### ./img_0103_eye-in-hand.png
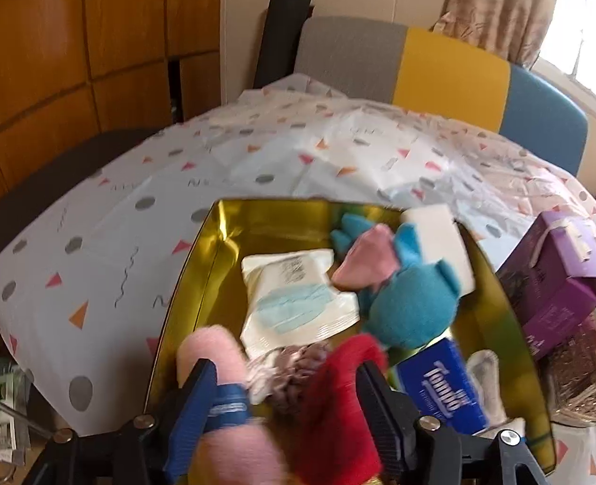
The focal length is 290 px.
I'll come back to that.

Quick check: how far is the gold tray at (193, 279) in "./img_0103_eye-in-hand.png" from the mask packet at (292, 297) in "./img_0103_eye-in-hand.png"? 90 millimeters.
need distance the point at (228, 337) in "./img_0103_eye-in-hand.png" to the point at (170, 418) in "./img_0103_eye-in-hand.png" 114 millimeters.
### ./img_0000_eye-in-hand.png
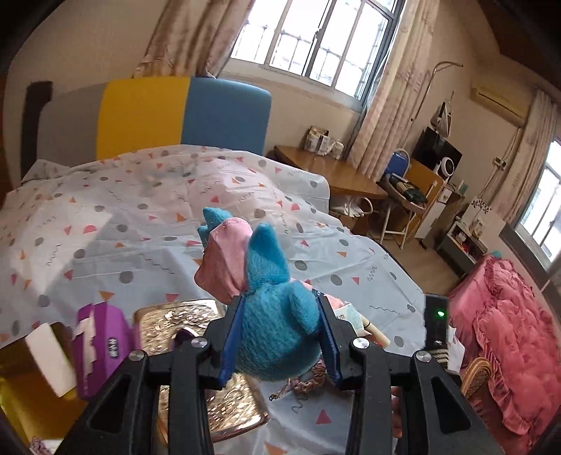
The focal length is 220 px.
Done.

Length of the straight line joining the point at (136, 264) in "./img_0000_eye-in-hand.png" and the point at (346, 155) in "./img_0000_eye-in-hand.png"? 1490 millimeters.
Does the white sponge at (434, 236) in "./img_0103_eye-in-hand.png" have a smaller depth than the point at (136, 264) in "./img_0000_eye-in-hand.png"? Yep.
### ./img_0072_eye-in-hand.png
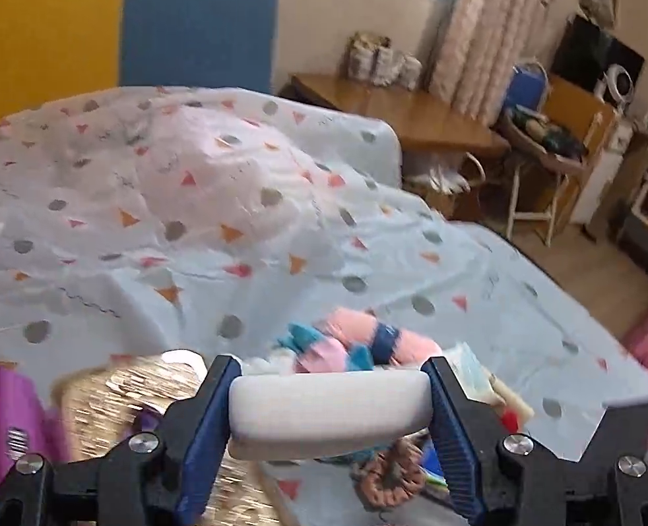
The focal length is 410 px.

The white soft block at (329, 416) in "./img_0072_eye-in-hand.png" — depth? 96 millimeters.
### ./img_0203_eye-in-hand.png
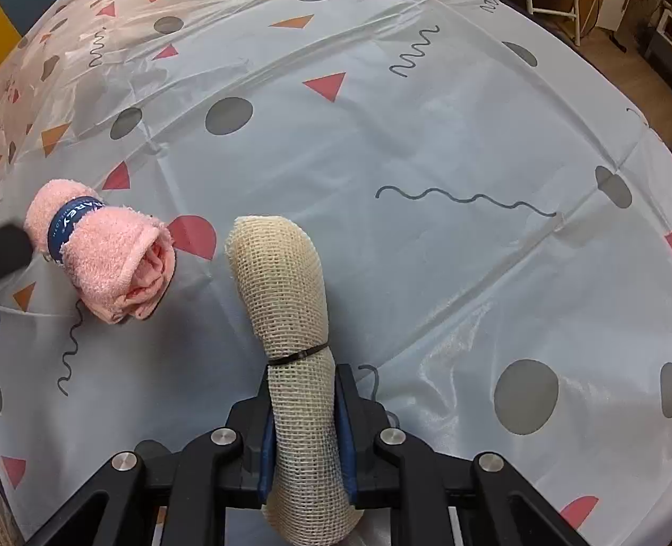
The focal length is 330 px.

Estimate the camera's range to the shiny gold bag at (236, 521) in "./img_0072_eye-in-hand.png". 183 millimeters.
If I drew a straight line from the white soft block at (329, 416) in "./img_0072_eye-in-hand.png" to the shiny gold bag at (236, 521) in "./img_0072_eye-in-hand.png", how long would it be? 143 millimeters.
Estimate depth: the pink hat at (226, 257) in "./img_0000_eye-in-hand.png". 132 millimeters.
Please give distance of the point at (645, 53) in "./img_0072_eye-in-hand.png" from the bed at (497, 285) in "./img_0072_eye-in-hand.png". 2559 millimeters.
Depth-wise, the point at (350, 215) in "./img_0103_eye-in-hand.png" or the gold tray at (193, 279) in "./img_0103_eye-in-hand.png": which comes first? The gold tray at (193, 279) in "./img_0103_eye-in-hand.png".
